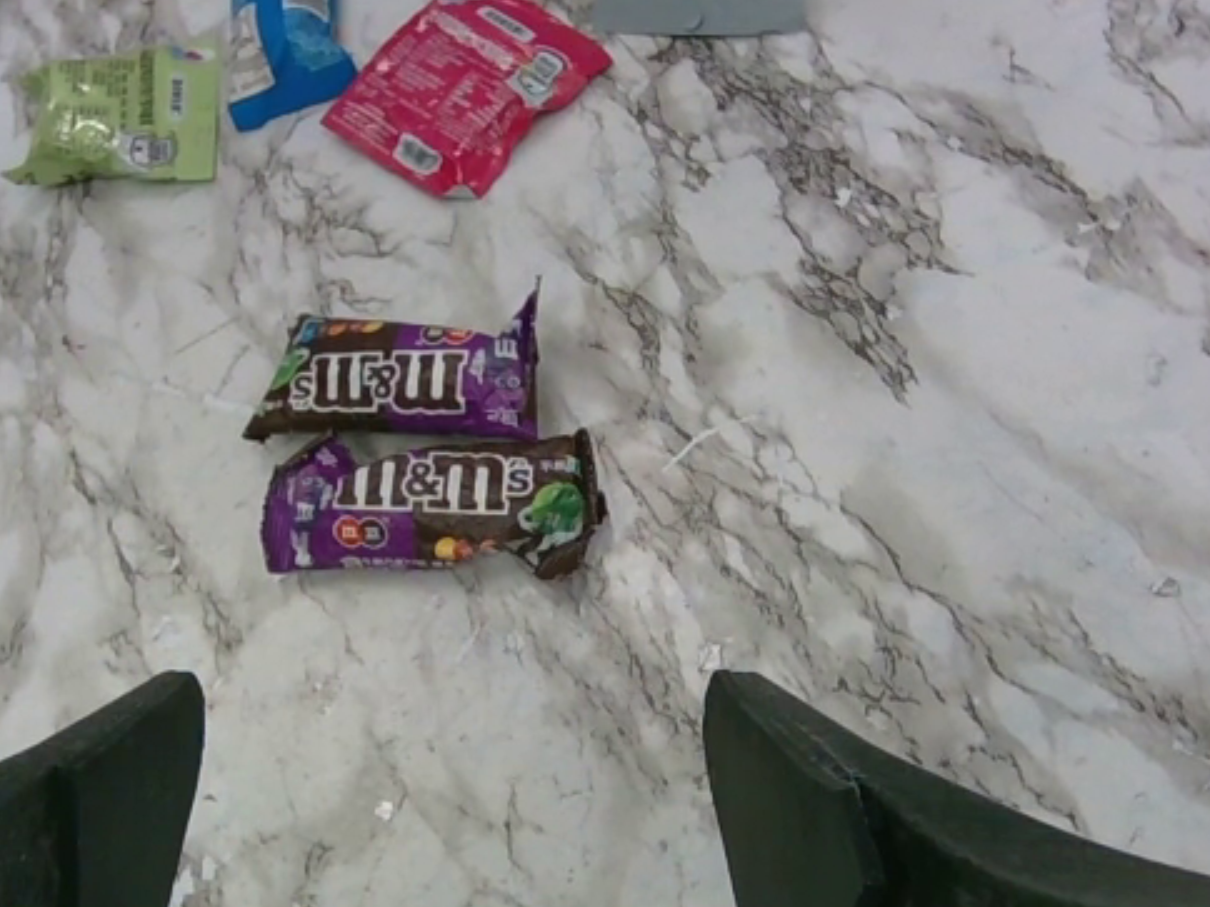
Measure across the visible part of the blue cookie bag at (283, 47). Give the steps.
Real size ≈ 5.1 cm
Endpoints: (231, 47), (338, 47)
Size in the image = 338 - 231 = 107 px
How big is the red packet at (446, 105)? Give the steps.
Real size ≈ 10.1 cm
Endpoints: (387, 166), (541, 9)
Size in the image = sqrt((541 - 387)^2 + (166 - 9)^2) = 220 px
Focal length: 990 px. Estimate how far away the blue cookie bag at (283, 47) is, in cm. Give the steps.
Distance = focal length * real size / size in the image = 990 * 5.1 / 107 = 47.2 cm
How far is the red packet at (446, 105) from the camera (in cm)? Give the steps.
Distance = focal length * real size / size in the image = 990 * 10.1 / 220 = 45.5 cm
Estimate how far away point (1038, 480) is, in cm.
33.1
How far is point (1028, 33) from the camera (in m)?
0.389
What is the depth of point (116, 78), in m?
0.466
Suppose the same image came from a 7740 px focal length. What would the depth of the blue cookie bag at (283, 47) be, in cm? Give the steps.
Distance = focal length * real size / size in the image = 7740 * 5.1 / 107 = 368.9 cm
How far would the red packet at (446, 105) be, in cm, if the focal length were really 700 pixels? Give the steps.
Distance = focal length * real size / size in the image = 700 * 10.1 / 220 = 32.1 cm
